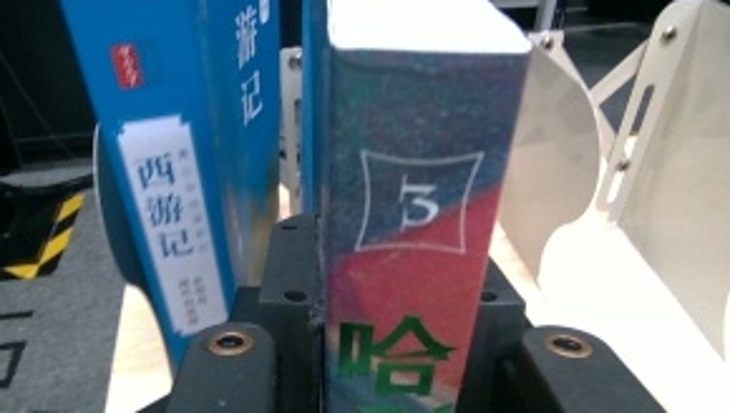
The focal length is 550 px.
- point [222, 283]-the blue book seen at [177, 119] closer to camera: blue book seen at [177, 119]
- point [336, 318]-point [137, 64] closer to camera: point [336, 318]
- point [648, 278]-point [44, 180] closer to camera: point [648, 278]
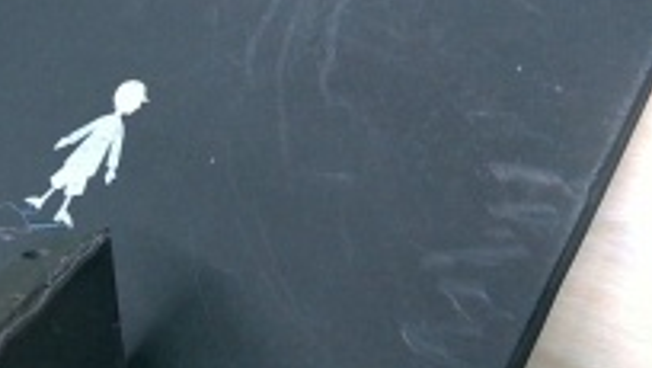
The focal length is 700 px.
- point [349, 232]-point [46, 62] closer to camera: point [349, 232]
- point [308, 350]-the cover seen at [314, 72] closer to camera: point [308, 350]
